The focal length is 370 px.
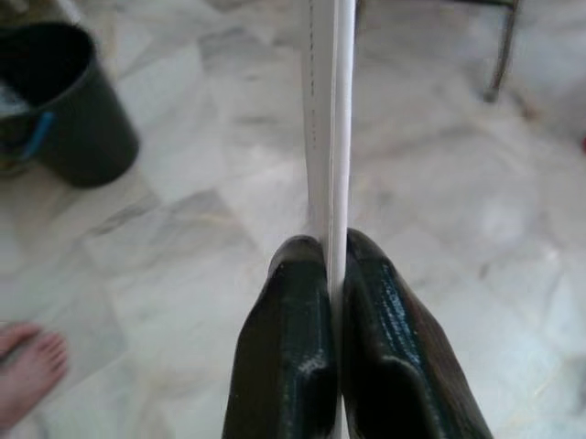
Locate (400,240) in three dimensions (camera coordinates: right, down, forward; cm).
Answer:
(22.7, 4.4, 78.8)

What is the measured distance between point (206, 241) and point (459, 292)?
0.538m

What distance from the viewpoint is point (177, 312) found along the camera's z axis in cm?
76.9

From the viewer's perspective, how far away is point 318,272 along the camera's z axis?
6.8 cm

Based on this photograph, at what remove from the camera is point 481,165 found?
0.864 meters

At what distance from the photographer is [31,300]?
0.817 m

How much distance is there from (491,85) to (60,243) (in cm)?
116.3

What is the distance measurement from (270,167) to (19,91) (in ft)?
2.001

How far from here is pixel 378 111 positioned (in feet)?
3.165

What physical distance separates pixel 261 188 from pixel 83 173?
41.4cm

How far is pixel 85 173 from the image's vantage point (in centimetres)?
85.9

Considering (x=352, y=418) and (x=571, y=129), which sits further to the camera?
(x=571, y=129)

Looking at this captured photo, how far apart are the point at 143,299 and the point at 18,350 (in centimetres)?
27.1

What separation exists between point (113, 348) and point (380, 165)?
2.315ft

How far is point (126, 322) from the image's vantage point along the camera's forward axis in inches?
30.48

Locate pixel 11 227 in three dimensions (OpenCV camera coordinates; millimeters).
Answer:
(-686, 18, 894)

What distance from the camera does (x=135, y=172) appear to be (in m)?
0.931

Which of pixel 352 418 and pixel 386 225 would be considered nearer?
pixel 352 418

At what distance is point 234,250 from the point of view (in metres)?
0.809

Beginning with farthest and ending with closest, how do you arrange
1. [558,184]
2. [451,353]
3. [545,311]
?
[558,184] → [545,311] → [451,353]

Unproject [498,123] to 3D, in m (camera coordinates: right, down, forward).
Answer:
(0.514, -0.241, 0.920)

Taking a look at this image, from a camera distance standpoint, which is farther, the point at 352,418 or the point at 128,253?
the point at 128,253

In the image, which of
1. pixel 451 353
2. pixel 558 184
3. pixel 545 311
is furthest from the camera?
pixel 558 184
